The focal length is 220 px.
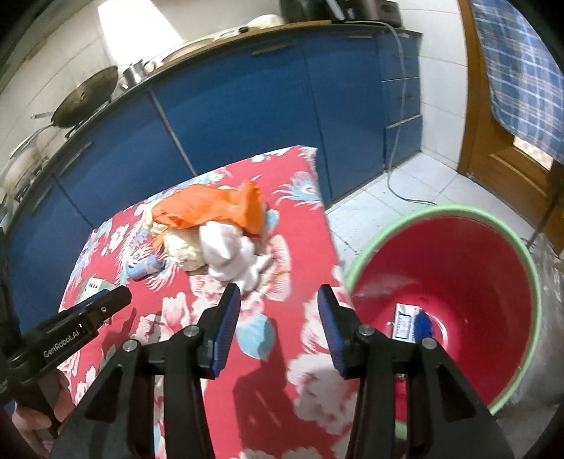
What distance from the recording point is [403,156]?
104.9cm

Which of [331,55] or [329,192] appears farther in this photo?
[329,192]

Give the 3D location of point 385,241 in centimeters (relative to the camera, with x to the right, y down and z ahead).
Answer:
(11.7, 0.9, 22.2)

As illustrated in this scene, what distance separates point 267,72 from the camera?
0.514 meters

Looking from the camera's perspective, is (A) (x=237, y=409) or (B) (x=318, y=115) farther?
(B) (x=318, y=115)

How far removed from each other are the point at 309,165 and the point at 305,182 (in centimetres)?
5.5

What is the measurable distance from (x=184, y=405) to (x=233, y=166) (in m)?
0.363

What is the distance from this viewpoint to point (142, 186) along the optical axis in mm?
539

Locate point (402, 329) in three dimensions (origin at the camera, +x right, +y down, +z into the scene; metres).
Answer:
(0.226, 0.178, 0.328)

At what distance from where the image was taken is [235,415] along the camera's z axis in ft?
0.387

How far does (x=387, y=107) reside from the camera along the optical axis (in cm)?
79.6

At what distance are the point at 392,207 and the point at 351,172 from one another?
0.252 metres

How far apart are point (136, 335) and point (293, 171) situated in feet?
0.965

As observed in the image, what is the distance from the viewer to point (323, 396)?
0.115m

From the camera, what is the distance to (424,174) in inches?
39.16

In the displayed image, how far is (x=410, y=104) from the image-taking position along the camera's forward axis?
2.774ft

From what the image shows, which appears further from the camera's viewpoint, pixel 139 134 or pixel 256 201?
pixel 139 134
